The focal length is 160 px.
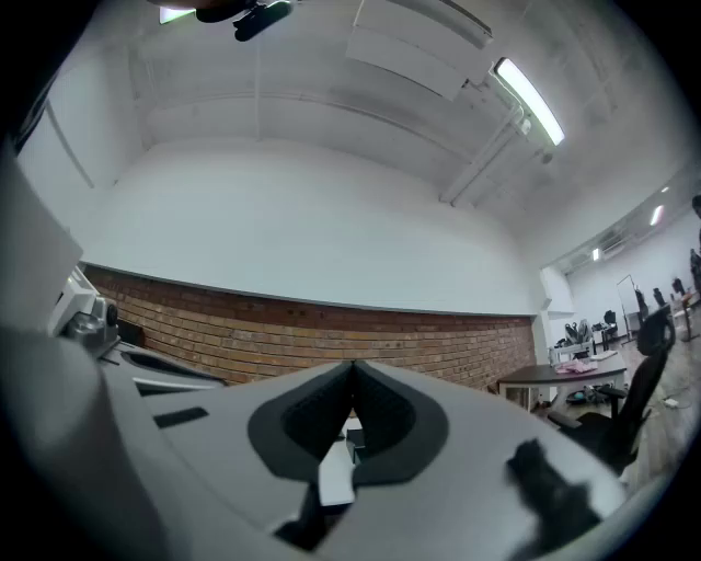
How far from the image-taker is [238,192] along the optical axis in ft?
3.407

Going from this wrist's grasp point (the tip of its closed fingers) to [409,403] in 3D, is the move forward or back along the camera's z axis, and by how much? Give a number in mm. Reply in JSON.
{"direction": "back", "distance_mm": 50}

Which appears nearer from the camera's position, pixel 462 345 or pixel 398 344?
pixel 398 344

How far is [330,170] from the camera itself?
1400 millimetres

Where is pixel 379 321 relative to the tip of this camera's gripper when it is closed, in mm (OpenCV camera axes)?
(192, 231, 1008)

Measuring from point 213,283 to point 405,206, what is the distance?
166.4 cm

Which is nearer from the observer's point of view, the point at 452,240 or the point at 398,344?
the point at 398,344

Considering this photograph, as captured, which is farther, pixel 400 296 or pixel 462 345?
pixel 462 345

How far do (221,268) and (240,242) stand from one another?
0.661ft

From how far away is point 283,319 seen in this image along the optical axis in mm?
945

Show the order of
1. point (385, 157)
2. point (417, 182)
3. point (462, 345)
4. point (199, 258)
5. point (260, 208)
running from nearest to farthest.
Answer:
point (199, 258) < point (260, 208) < point (462, 345) < point (385, 157) < point (417, 182)

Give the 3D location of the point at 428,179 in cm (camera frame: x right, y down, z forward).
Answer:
(100.1, -133.6, 187.0)

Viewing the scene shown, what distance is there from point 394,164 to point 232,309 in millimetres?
2180

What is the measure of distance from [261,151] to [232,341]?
1.710 metres

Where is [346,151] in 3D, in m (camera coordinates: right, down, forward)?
(-0.069, -1.458, 1.597)

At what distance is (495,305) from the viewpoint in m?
1.378

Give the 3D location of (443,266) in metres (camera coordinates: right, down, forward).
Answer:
(0.775, -0.118, 1.317)

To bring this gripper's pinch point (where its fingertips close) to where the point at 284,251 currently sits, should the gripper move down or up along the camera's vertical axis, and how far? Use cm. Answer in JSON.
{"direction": "up", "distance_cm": 23.1}

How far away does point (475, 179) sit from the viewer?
1452 millimetres

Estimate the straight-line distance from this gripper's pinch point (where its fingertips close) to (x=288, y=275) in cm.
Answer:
89.1

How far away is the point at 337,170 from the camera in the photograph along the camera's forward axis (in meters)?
1.428

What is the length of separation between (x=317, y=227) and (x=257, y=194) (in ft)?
1.819

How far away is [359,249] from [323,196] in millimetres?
549

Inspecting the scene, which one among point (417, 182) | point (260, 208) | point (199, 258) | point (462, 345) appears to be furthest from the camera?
point (417, 182)

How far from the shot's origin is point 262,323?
89.9 centimetres

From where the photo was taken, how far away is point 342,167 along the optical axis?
1.469 metres

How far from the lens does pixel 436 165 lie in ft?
5.550
